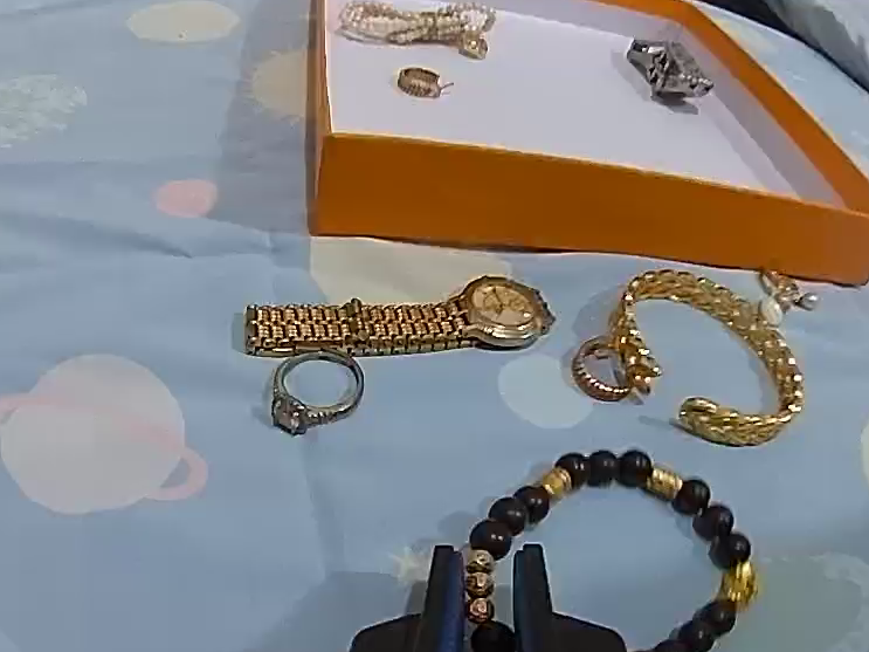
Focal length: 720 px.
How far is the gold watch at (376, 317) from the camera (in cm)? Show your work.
Real size ≈ 7.9 cm
Endpoints: (245, 323), (550, 310)
Apparent size = √((550 - 245)² + (323 - 310)²) = 305 px
Depth = focal length · real size / apparent size = 720 · 7.9 / 305 = 18.6 cm
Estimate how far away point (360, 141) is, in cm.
17.1
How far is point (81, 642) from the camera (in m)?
0.11
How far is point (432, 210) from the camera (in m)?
0.19
